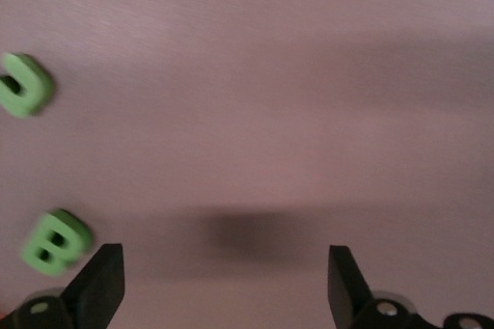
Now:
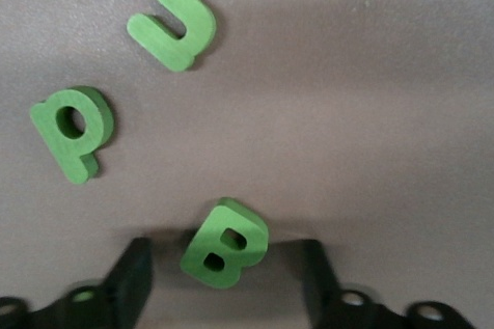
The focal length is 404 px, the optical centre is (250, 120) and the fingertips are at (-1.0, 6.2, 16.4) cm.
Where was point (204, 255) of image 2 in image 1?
[37, 249]
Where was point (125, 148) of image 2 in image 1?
out of view
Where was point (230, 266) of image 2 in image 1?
[56, 258]
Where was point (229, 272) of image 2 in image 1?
[56, 263]
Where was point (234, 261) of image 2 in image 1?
[59, 255]
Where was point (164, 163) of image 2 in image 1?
[17, 180]
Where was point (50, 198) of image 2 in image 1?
out of view
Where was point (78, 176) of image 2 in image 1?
out of view
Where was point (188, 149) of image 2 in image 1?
[33, 171]
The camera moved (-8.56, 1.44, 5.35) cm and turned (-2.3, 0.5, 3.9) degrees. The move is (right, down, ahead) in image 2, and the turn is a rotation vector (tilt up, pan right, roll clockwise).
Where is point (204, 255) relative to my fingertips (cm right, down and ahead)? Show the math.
Same point in image 1: (37, 249)
Lens distortion: small
Corrected for the turn = (37, 249) rotated by (2.3, -0.5, -3.9) degrees = (44, 246)
Disparity in x = 44 - 204 = -160 px
Pixels from centre = 44 - 250 = -206 px
Depth = (focal length * move right - pixels from centre * move ahead) / disparity = (404 * (-8.56) - (-206) * 5.35) / (-160) = (-3458.24 - (-1102.1)) / (-160) = -2356.14 / (-160) = 14.7 cm
Right of the camera = (x - centre x) * depth / focal length = (204 - 250) * 14.7 / 404 = -1.7 cm
Down from the camera = (y - centre y) * depth / focal length = (255 - 120) * 14.7 / 404 = 4.9 cm
Offset = (right, down, depth) - fingertips = (-1.7, 4.9, 14.7) - (-1.0, 6.2, 16.4) = (-0.7, -1.3, -1.7) cm
Between the fingers? maybe
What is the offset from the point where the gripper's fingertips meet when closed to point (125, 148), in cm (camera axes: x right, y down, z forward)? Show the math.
Same point in image 1: out of view, so can't triangulate
Depth by eye ≈ 14.9 cm
Right of the camera = (x - centre x) * depth / focal length = (125 - 250) * 14.9 / 404 = -4.6 cm
Down from the camera = (y - centre y) * depth / focal length = (148 - 120) * 14.9 / 404 = 1.0 cm
Offset = (right, down, depth) - fingertips = (-4.6, 1.0, 14.9) - (-1.0, 6.2, 16.4) = (-3.6, -5.2, -1.5) cm
Between the fingers? no
